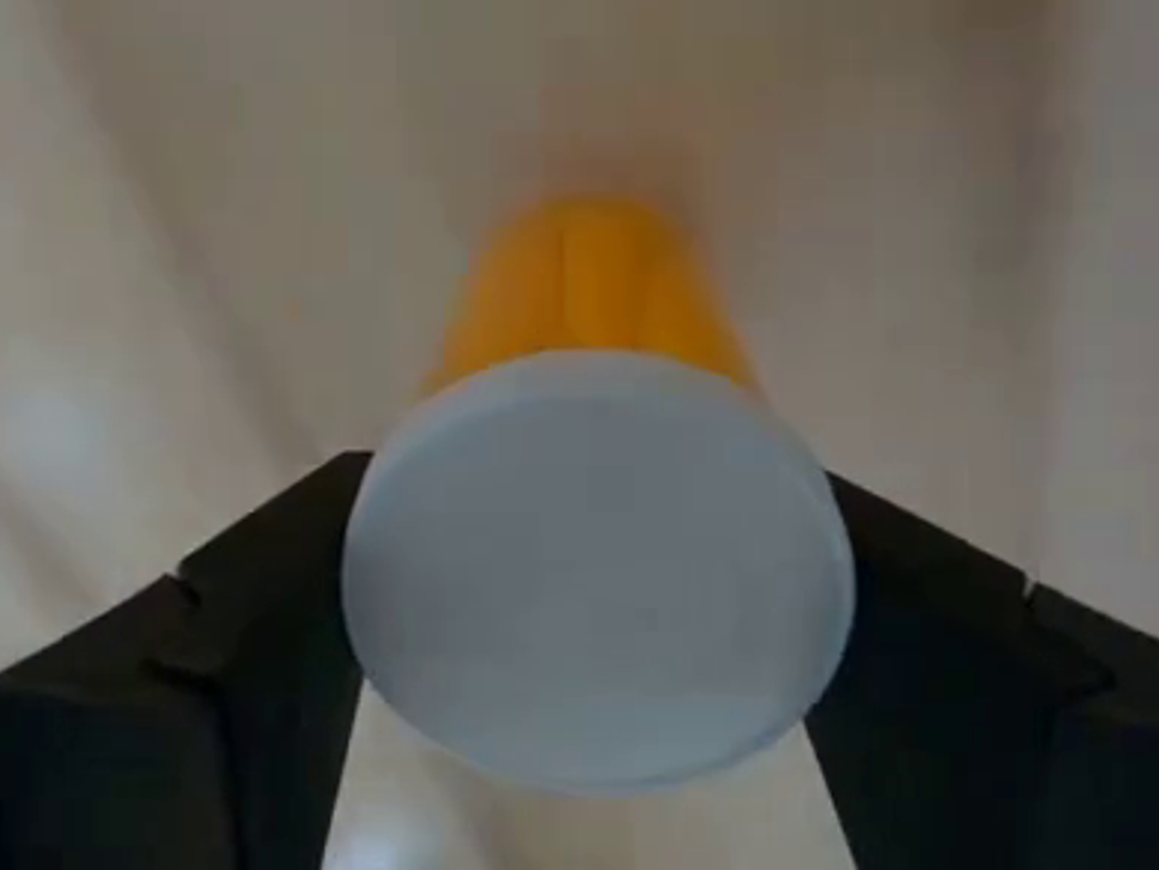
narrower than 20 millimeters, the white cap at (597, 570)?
Nope.
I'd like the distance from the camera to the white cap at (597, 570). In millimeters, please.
Estimated at 78 millimeters.
